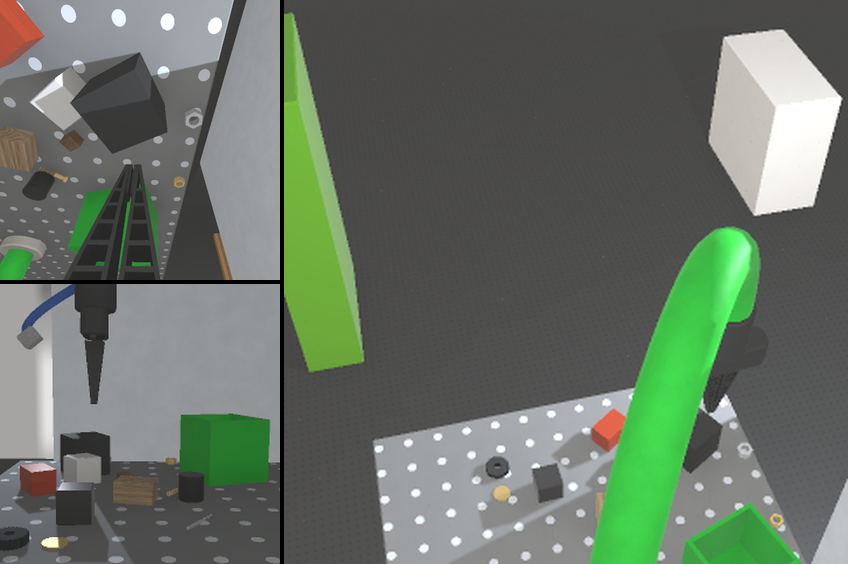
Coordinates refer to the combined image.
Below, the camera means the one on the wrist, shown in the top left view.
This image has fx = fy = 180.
Question: How far is it from the fingertips to the nut at (195, 122)? Tell me briefly.
Answer: 12.1 cm from the fingertips.

Question: How far is it from the fingertips to the bolt? Tell me briefly.
Answer: 19.9 cm from the fingertips.

Question: How far is it from the fingertips to the block at (60, 98)? Tell me briefly.
Answer: 10.0 cm from the fingertips.

